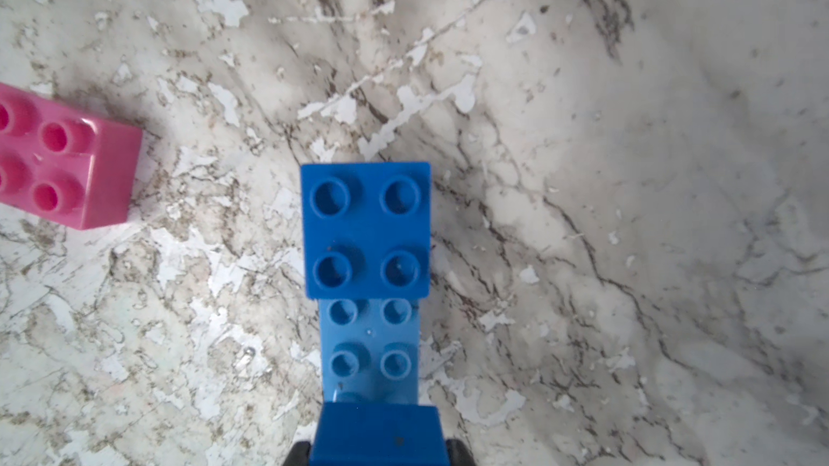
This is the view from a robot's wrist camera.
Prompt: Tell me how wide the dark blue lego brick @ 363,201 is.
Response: 30 mm

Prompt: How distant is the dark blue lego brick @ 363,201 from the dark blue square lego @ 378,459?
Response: 52 mm

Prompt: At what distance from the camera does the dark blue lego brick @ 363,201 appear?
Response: 85 mm

